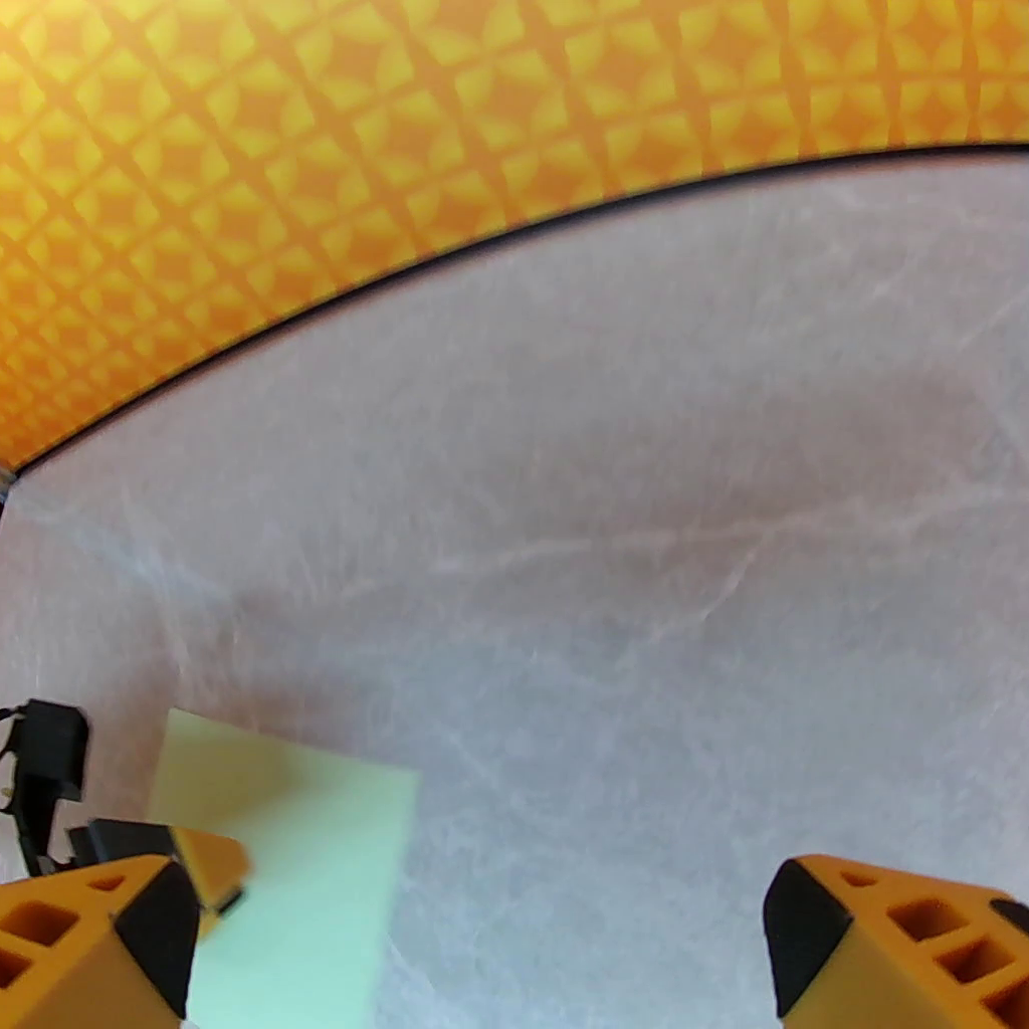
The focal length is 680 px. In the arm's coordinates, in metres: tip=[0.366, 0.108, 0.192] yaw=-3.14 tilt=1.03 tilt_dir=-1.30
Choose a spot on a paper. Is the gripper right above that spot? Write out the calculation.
Paper: pixel (293, 959)
Going straight down, the gripper lands at: (664, 875)
Error right in the picture ≈ -0.190 m
Error up in the picture ≈ -0.045 m
Picture right, in the arm's axes = (cos(yaw), sin(yaw)) = (cos(-3.14), sin(-3.14)) = (-1.000, -0.002)
Picture up, in the arm's axes = (-sin(yaw), cos(yaw)) = (0.002, -1.000)
Move = error right · picture right + error up · picture up = -0.190 · (-1.000, -0.002) + (-0.045) · (0.002, -1.000) = (0.190, 0.045) m
Goal = tip + move = (0.366, 0.108) + (0.190, 0.045) = (0.556, 0.153) m
Distance to move = √(0.190² + 0.045²) = 0.195 m
Lined up (within 0.02 m)? 0.195 ≥ 0.02, so no
